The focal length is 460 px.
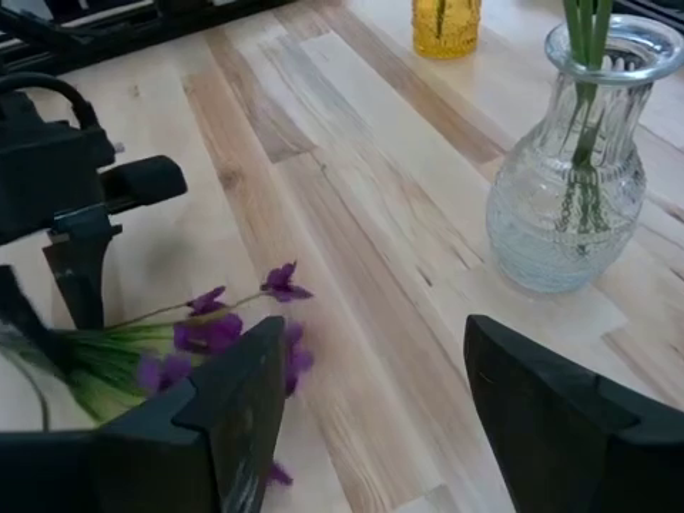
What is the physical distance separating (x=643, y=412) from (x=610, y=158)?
170 millimetres

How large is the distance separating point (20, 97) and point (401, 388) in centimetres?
24.5

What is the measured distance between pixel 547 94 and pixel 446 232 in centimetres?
17.9

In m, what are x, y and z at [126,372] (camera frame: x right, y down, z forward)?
(-0.123, 0.066, 0.258)

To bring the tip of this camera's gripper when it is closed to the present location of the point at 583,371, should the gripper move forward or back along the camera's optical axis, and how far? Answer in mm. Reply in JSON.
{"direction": "back", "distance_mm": 34}

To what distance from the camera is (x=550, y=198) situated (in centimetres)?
21.6

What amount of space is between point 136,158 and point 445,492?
35.3cm

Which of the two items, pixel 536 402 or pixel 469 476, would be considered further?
pixel 469 476

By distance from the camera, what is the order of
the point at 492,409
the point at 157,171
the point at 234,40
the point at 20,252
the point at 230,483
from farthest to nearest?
the point at 234,40 > the point at 20,252 > the point at 157,171 > the point at 492,409 > the point at 230,483

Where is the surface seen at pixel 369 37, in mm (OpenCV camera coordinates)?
(29, -231, 487)

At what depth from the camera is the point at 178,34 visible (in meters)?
0.544

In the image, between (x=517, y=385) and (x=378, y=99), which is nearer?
(x=517, y=385)

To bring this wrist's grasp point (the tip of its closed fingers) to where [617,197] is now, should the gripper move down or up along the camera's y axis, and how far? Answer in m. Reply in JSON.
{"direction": "up", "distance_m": 0.046}

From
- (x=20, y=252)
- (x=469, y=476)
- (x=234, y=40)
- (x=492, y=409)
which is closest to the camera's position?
(x=492, y=409)

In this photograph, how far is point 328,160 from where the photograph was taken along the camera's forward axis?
1.199 feet

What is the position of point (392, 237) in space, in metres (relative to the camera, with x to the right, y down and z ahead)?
(0.033, -0.013, 0.308)

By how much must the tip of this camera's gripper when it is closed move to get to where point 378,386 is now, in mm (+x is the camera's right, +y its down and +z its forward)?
(10, 49, 133)

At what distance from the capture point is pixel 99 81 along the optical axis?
0.496 metres

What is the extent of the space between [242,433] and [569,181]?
19.1 centimetres

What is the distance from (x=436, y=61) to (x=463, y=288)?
0.264 meters

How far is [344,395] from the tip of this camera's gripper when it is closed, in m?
0.143

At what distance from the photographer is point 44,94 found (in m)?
0.489

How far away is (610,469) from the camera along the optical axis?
59 millimetres

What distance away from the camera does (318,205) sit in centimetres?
33.5

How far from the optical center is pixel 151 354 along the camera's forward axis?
262 millimetres

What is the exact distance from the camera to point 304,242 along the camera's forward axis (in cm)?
31.3
